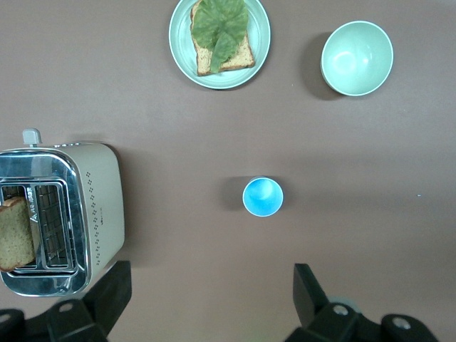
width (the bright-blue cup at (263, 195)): 9 cm.
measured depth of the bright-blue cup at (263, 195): 60 cm.
